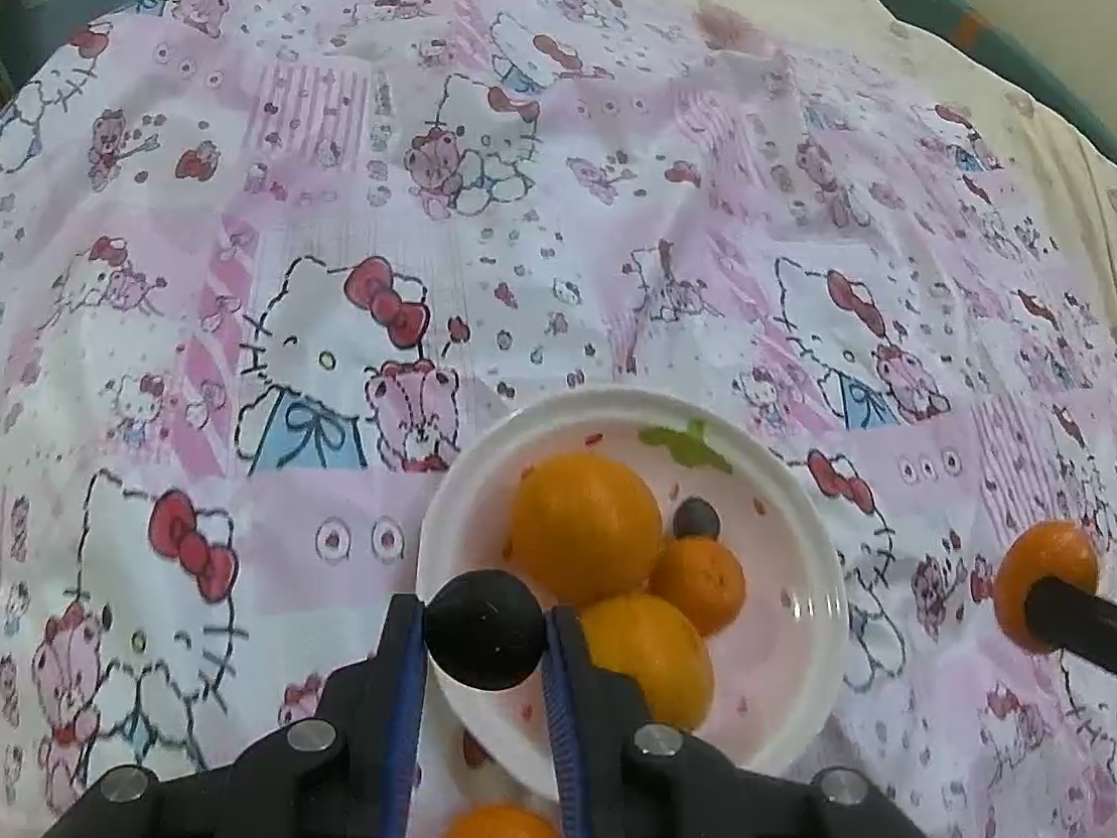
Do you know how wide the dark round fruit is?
The physical width of the dark round fruit comes out to 24 mm.
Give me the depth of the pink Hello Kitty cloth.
From the viewpoint of this photo, the pink Hello Kitty cloth is 330 mm away.
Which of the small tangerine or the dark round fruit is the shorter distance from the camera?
Comparing the small tangerine with the dark round fruit, the nearer to the camera is the dark round fruit.
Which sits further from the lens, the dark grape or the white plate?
Ranking the white plate and the dark grape by depth, the farther comes out as the dark grape.
